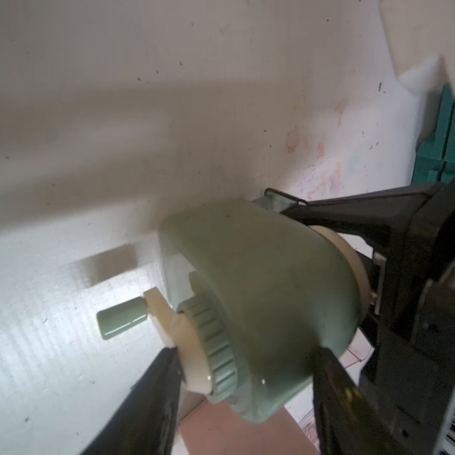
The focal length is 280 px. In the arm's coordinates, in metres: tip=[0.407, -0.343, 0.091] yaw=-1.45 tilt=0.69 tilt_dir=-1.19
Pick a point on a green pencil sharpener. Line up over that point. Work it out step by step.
Green pencil sharpener: pixel (258, 303)
Going straight down, the gripper lands at: (246, 362)
Offset right in the picture ≈ 0.004 m
Offset up in the picture ≈ 0.022 m
Picture right, in the arm's axes = (cos(yaw), sin(yaw)) = (cos(-1.45), sin(-1.45)) = (0.121, -0.993)
Picture up, in the arm's axes = (-sin(yaw), cos(yaw)) = (0.993, 0.121)
Move = offset right · picture right + offset up · picture up = 0.004 · (0.121, -0.993) + 0.022 · (0.993, 0.121) = (0.022, -0.001) m
New position = tip + move = (0.407, -0.343) + (0.022, -0.001) = (0.429, -0.344) m
Distance to move = √(0.022² + (-0.001)²) = 0.022 m
Lined up already (within 0.02 m)? 0.022 ≥ 0.02, so no
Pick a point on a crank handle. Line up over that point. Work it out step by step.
Crank handle: pixel (120, 316)
Going straight down, the gripper lands at: (246, 362)
Offset right in the picture ≈ -0.027 m
Offset up in the picture ≈ 0.001 m
Picture right, in the arm's axes = (cos(yaw), sin(yaw)) = (cos(-1.45), sin(-1.45)) = (0.121, -0.993)
Picture up, in the arm's axes = (-sin(yaw), cos(yaw)) = (0.993, 0.121)
Move = offset right · picture right + offset up · picture up = -0.027 · (0.121, -0.993) + 0.001 · (0.993, 0.121) = (-0.002, 0.027) m
New position = tip + move = (0.407, -0.343) + (-0.002, 0.027) = (0.405, -0.316) m
Distance to move = √((-0.002)² + 0.027²) = 0.027 m
Lined up already (within 0.02 m)? 0.027 ≥ 0.02, so no
